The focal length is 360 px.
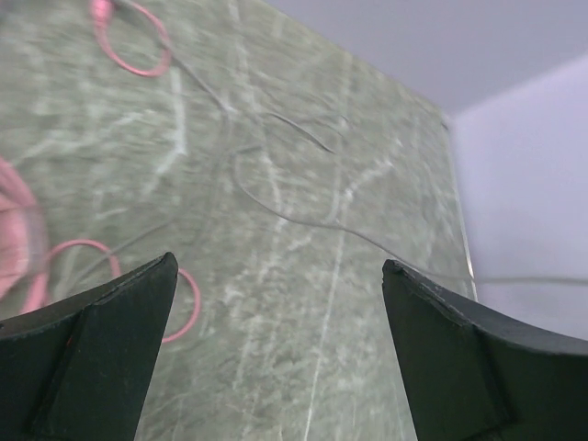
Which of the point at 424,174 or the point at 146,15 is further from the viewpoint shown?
the point at 424,174

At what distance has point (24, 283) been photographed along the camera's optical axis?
0.868 ft

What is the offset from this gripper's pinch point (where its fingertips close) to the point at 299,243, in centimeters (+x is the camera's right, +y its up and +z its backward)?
(1.4, -0.8, -30.5)

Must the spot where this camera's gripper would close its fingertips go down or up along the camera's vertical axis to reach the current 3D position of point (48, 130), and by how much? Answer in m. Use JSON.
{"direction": "up", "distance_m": 0.095}

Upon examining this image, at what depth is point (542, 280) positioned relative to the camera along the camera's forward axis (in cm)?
71.4

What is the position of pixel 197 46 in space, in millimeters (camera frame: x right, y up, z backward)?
(-112, 208, -420)

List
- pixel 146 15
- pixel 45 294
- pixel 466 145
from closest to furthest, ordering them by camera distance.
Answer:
1. pixel 45 294
2. pixel 146 15
3. pixel 466 145

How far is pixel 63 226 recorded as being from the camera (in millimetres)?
291

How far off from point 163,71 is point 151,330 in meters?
0.339

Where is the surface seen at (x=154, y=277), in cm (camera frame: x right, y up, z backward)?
(-4.9, -1.9, -12.7)

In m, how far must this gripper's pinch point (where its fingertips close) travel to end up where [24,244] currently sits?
0.229

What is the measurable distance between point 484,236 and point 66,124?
0.811 m

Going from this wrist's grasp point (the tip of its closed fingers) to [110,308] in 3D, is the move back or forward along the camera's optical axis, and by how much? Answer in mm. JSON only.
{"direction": "back", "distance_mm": 52}

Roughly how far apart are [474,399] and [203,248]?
321 mm

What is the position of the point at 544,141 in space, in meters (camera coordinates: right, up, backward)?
(0.519, 0.169, -0.734)

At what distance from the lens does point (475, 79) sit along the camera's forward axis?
2.442ft

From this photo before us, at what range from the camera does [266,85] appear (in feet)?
1.576

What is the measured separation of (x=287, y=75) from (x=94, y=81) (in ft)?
0.866

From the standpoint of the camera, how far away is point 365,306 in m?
0.509

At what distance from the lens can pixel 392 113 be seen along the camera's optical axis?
688mm

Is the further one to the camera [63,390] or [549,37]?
[549,37]

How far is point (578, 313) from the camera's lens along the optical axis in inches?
26.23

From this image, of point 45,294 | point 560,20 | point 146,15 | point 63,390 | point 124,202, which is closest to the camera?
point 63,390

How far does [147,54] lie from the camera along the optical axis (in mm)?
375

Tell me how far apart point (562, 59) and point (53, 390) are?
36.12 inches

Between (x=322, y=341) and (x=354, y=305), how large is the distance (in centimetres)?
7.7

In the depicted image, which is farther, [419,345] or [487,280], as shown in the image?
[487,280]
